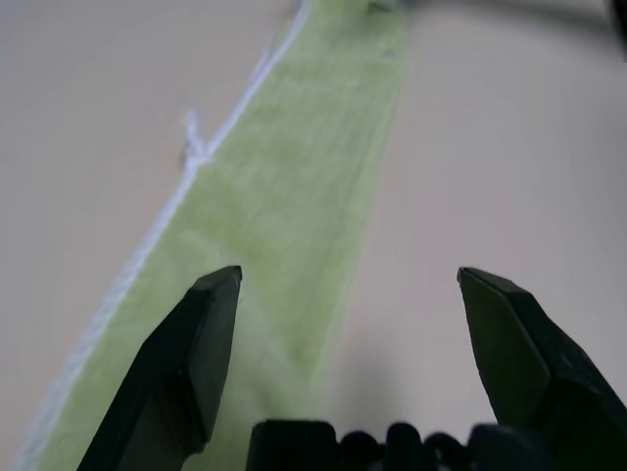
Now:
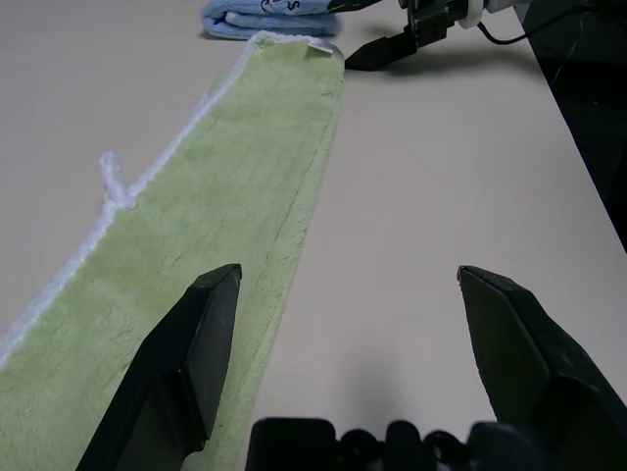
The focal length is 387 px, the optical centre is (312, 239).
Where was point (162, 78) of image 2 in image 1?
[223, 31]
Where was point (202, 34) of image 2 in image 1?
out of view
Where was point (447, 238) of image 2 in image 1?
[508, 206]
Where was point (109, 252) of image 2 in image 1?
[194, 205]
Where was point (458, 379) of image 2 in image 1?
hidden
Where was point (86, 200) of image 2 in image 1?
[167, 155]
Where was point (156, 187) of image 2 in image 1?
[230, 145]
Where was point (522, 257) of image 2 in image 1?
[582, 228]
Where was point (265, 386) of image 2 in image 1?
[342, 331]
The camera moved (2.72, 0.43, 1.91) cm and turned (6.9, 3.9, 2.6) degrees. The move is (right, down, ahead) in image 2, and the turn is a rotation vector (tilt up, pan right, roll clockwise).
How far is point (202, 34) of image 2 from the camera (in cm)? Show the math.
Match in image 1: out of view, so can't triangulate
Depth ≈ 48.9 cm
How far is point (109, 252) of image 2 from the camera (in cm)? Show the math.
Match in image 1: (194, 205)
Lens distortion: small
Without the rotation = (194, 205) rotated by (-6.9, -3.9, -2.6) degrees = (164, 258)
Disparity in x = 164 - 109 = 55 px
Pixels from centre = 164 - 312 = -148 px
Depth = (focal length × move right - pixels from centre × move ahead) / disparity = (387 × 2.72 - (-148) × 1.91) / 55 = (1052.64 - (-282.68)) / 55 = 1335.32 / 55 = 24.3 cm
